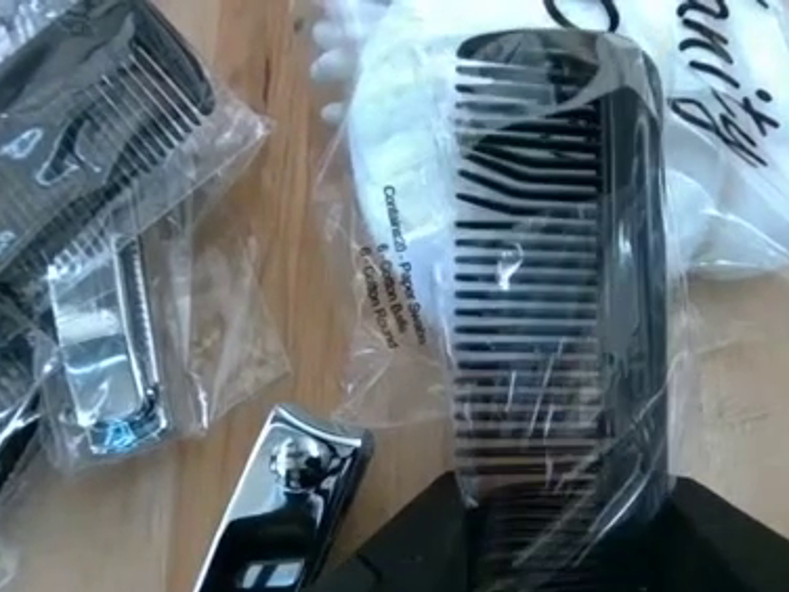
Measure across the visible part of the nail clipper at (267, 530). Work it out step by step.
Physical size ~ 1.5 cm
Opposite edges: (226, 512), (326, 556)
Apparent size = sqrt((326 - 226)**2 + (556 - 512)**2) = 109 px
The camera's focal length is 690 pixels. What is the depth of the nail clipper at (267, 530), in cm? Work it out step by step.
Depth = focal length * physical size / apparent size = 690 * 1.5 / 109 = 9.5 cm
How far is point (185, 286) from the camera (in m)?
0.112
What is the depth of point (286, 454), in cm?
9.5
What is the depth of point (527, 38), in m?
0.090
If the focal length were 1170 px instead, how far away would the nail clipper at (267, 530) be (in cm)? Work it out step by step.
Depth = focal length * physical size / apparent size = 1170 * 1.5 / 109 = 16.1 cm
